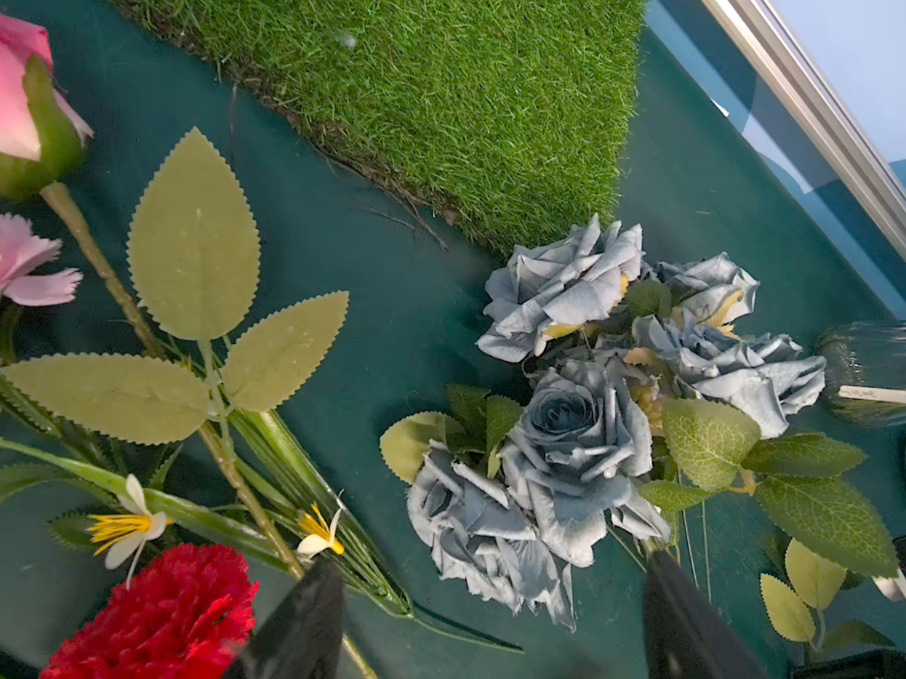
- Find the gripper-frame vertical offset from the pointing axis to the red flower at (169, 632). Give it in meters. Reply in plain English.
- The TCP, moving up or down in the gripper's own frame to center on the red flower at (169, 632), needs to go 0.066 m down.
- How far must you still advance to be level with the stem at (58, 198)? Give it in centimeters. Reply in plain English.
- In the pointing direction, the distance still to close between the jaws and the stem at (58, 198) is 10.5 cm.
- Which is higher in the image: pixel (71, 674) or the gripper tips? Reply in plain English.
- In the image, the gripper tips appear higher than pixel (71, 674).
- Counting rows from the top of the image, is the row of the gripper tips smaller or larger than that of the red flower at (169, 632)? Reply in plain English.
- The row number is smaller for the gripper tips.
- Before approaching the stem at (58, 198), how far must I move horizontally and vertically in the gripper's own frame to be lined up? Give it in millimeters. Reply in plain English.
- In the gripper frame, pointing the fingers straight at the stem at (58, 198) calls for a shift of 154 mm to the left and 34 mm up.
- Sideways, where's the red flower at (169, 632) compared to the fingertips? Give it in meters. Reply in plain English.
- Centering the tool tip on the red flower at (169, 632) calls for a sideways translation of 0.097 m to the left.
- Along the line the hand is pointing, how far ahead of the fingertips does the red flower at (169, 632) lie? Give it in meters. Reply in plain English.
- For the fingertips to be even with the red flower at (169, 632), the arm must advance 0.024 m.
